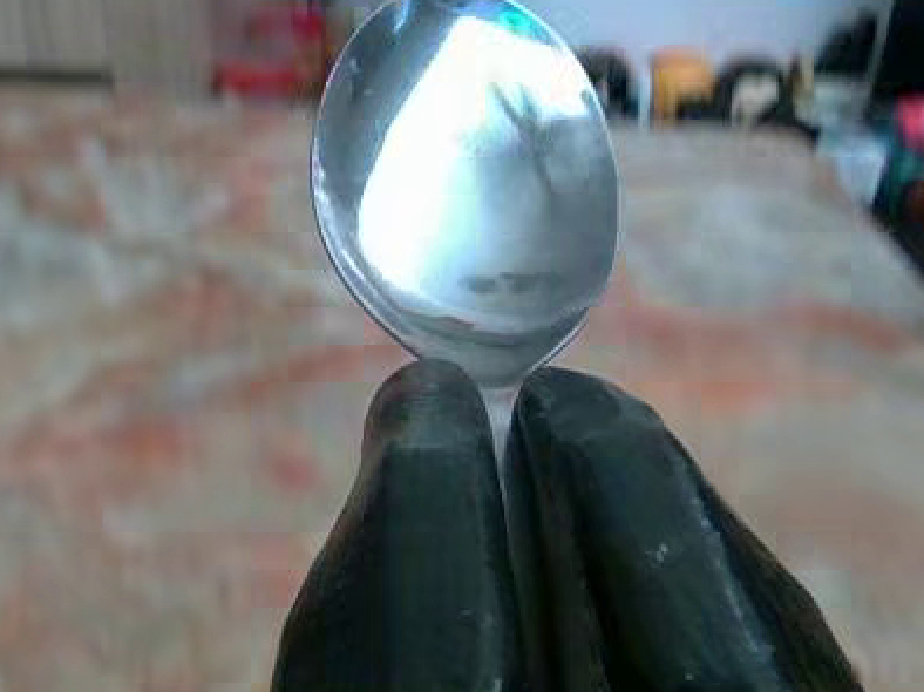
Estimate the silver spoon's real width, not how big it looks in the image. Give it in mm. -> 48 mm.
